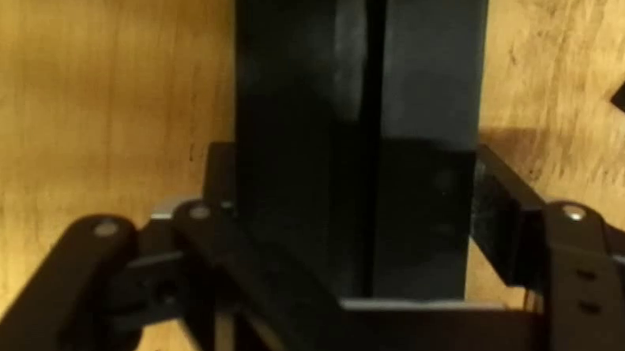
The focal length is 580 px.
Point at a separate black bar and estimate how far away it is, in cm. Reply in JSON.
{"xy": [434, 35], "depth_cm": 13.8}
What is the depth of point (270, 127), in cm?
14.2
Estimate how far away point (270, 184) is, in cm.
14.4
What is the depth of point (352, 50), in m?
0.146
